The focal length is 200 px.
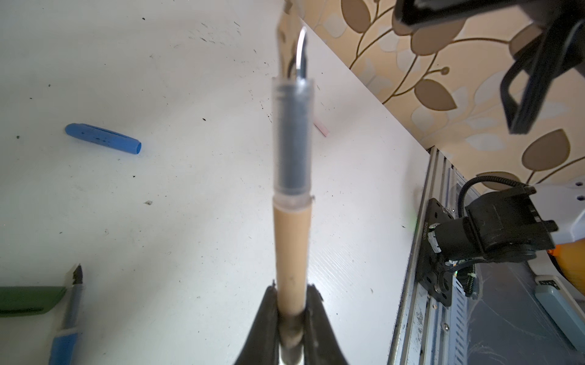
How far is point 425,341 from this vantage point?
285mm

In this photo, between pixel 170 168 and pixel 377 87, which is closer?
pixel 170 168

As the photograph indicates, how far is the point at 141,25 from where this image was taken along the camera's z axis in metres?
0.293

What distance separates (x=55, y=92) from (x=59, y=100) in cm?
1.0

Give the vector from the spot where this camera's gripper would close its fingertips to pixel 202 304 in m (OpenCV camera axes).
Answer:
(-0.083, 0.056, 0.097)

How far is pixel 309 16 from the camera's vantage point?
587 millimetres

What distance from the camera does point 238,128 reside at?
0.965 feet

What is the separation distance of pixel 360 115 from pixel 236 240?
1.253 ft

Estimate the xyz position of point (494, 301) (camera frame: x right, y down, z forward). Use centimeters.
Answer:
(39.2, 21.7, 39.5)

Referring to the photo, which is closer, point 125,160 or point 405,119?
point 125,160

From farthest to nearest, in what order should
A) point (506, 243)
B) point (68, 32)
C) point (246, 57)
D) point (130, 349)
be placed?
point (246, 57), point (506, 243), point (68, 32), point (130, 349)

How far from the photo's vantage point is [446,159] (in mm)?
587

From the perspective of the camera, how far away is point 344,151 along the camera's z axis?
1.261 ft

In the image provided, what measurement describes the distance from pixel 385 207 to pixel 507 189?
6.56 inches

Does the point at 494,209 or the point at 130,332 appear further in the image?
the point at 494,209

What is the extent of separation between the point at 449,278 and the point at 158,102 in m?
0.512

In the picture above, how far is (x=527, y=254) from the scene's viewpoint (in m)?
0.264

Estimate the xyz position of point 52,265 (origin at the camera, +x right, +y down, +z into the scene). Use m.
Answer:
(-0.187, 0.061, 0.159)

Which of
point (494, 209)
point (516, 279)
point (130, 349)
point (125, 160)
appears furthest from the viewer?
point (516, 279)

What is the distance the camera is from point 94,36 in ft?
0.832

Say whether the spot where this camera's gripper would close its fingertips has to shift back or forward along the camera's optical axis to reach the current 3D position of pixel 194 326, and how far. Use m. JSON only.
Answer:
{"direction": "forward", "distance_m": 0.088}

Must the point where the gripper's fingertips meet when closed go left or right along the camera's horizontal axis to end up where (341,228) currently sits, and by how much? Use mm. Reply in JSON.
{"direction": "right", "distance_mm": 74}

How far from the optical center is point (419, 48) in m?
0.497

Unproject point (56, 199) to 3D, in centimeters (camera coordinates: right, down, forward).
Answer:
(-20.3, 1.4, 17.5)

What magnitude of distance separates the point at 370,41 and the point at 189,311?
0.656 metres

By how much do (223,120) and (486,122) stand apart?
615 millimetres

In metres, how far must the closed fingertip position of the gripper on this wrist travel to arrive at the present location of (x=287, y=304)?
0.024
